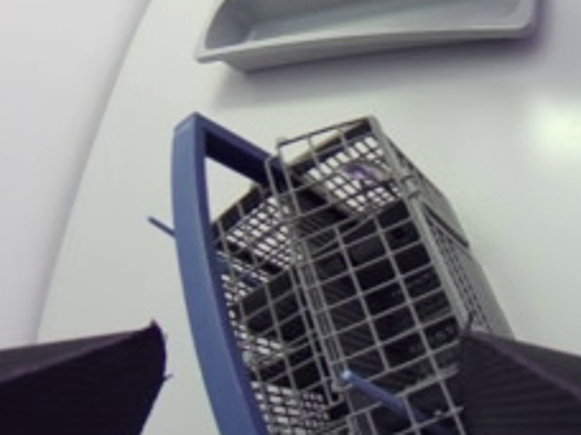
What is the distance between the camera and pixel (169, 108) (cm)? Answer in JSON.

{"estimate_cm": 70.4}

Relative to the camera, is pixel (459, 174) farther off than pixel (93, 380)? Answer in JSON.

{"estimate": true}

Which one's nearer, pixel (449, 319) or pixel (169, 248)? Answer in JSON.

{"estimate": "pixel (449, 319)"}

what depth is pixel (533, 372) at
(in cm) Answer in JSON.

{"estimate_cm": 6.8}

